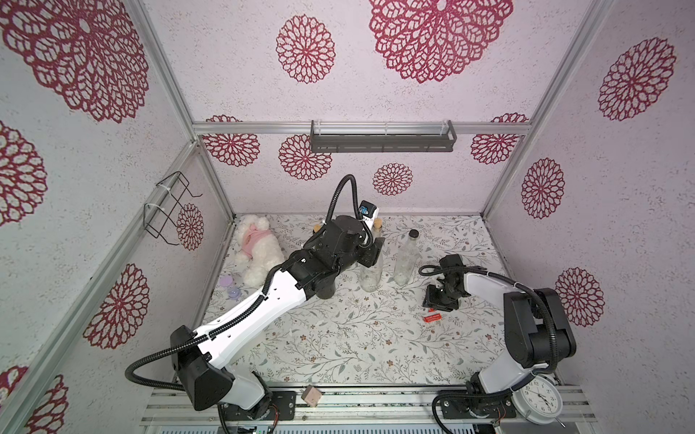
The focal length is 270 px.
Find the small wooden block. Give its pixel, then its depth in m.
(312, 395), 0.754 m
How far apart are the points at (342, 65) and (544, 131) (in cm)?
71.8
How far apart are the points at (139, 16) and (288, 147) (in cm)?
50.6
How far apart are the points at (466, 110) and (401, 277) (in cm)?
63.1
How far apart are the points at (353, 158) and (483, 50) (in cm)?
51.8
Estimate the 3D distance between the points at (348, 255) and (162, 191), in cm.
60.8
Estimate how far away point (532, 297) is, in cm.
52.3
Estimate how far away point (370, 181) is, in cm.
115.4
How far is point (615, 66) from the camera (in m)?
0.68
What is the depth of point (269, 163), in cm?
108.1
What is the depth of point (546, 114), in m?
0.90
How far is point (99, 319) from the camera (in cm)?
61.3
